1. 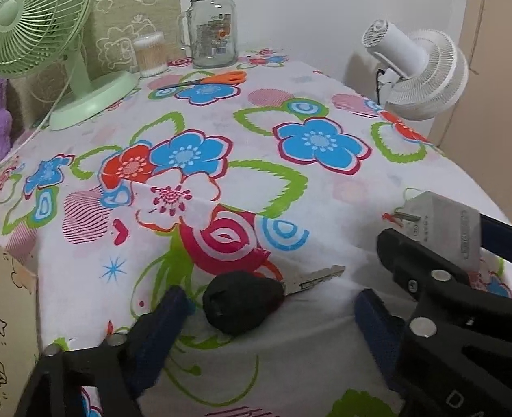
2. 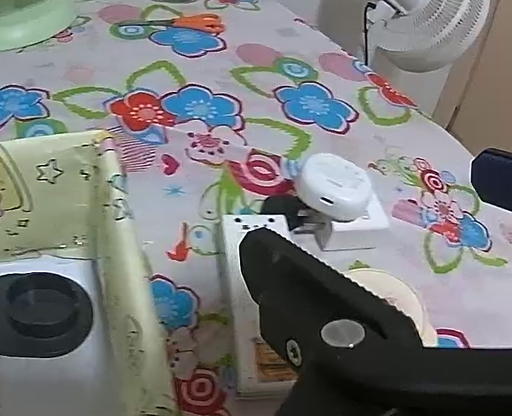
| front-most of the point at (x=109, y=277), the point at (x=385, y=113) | The point at (x=109, y=277) |
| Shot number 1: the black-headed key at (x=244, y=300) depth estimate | 4.4 inches |
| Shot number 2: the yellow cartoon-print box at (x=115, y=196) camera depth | 7.6 inches |
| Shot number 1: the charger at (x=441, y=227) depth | 3.8 inches |
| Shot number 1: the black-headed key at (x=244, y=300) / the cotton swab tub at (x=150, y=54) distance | 16.8 inches |
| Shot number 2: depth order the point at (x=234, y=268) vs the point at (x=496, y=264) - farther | The point at (x=496, y=264) |
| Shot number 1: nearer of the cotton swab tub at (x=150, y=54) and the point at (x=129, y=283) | The point at (x=129, y=283) |
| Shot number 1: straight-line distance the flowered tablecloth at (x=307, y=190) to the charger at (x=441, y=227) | 3.5 inches |
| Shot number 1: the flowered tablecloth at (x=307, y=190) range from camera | 6.4 inches |
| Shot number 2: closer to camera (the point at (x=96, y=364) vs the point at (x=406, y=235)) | The point at (x=96, y=364) |
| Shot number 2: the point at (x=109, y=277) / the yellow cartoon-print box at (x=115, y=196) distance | 1.7 inches |
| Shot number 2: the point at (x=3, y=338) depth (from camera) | 8.6 inches |
